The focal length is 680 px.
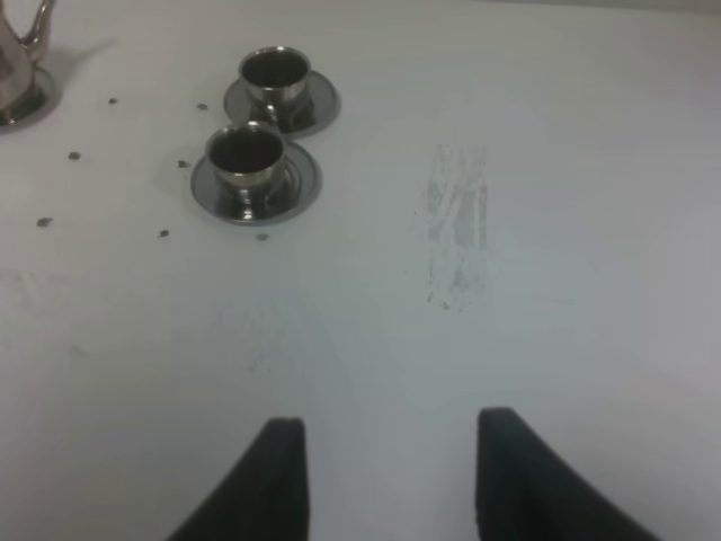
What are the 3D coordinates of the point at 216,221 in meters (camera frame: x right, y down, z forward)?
(-0.107, -0.037, 0.506)

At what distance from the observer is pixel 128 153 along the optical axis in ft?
1.82

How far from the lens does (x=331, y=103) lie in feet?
1.93

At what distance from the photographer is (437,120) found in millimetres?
579

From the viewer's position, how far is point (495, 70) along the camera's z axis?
2.044ft

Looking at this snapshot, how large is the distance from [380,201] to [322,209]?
0.144ft

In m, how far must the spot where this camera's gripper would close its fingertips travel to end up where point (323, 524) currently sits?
0.27

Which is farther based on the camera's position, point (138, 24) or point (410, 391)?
point (138, 24)

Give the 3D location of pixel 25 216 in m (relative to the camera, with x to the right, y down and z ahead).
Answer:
(-0.248, -0.040, 0.509)

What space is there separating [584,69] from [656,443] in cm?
58.3

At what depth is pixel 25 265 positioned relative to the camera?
1.572ft

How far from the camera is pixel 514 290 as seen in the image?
463 millimetres

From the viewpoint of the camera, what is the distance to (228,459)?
0.39 m

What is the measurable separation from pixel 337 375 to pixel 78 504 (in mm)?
336

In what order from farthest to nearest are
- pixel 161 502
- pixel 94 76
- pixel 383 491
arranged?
1. pixel 94 76
2. pixel 383 491
3. pixel 161 502

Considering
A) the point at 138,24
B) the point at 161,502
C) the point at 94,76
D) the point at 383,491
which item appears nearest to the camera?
the point at 161,502

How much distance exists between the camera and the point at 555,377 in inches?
16.56

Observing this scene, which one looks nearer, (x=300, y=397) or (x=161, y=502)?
(x=161, y=502)

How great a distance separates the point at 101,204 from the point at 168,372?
16.4cm

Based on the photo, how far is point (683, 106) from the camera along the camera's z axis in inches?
23.12

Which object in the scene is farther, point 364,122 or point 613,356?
point 364,122

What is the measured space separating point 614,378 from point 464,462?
110 millimetres

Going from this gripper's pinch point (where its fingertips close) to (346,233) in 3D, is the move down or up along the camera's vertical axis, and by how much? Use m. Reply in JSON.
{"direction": "up", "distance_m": 0.057}

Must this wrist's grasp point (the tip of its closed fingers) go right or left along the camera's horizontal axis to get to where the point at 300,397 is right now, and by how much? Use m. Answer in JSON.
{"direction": "left", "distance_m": 0.040}

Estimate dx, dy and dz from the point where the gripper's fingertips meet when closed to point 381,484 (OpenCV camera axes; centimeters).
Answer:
(0.8, 8.7, 25.8)

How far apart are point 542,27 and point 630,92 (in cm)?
12.0

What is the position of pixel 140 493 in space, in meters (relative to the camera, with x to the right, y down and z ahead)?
(-0.032, 0.032, 0.101)
